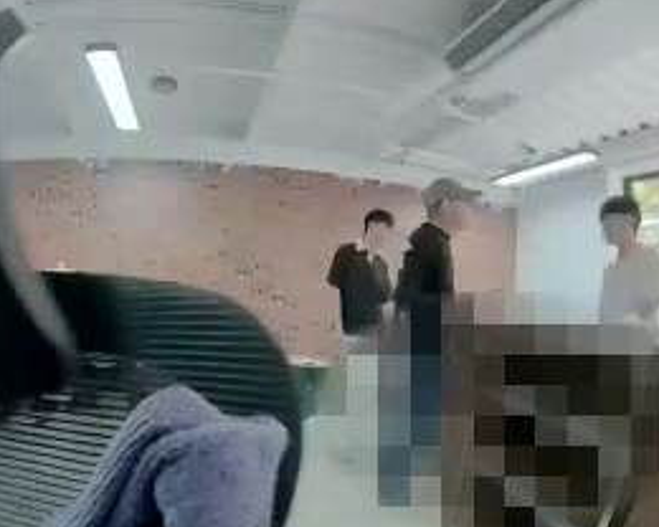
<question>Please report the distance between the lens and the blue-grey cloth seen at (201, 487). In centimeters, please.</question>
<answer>7.8 centimeters</answer>
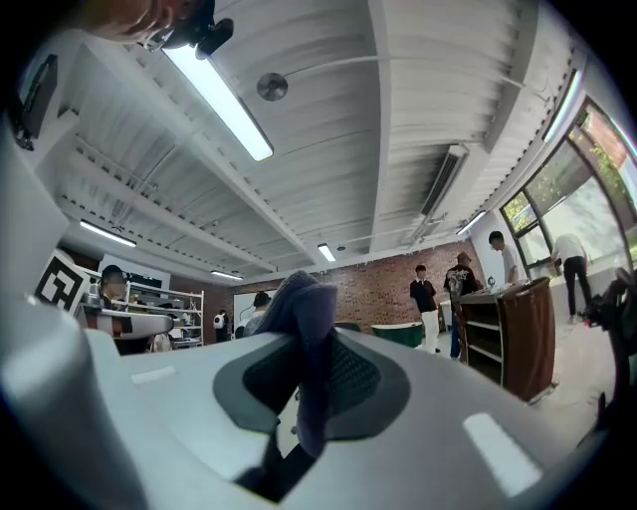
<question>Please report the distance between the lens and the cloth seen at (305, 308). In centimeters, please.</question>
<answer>8.9 centimeters</answer>
